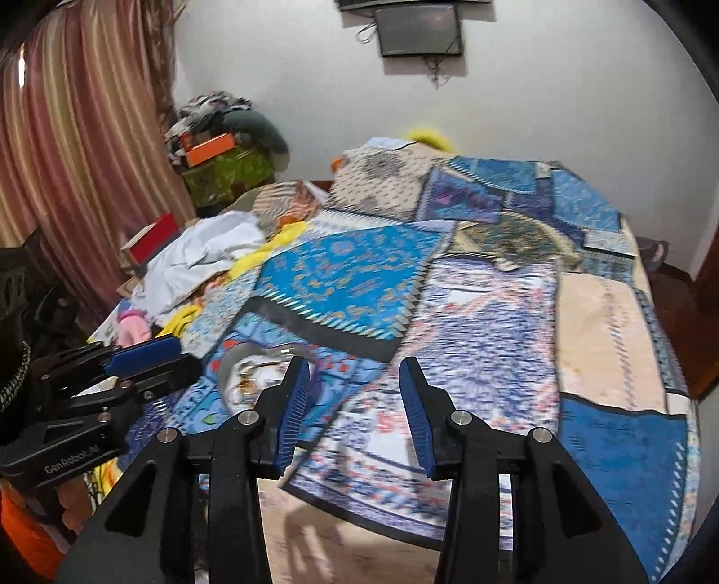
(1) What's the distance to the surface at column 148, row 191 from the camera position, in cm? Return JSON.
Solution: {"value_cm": 134}
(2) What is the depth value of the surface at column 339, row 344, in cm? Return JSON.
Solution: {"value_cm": 30}
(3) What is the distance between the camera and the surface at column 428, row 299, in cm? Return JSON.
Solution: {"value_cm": 31}
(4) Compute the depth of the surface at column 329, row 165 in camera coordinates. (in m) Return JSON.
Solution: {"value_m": 1.59}
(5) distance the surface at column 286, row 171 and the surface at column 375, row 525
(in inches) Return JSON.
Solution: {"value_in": 77}
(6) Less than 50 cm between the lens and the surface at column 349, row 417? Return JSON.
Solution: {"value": true}
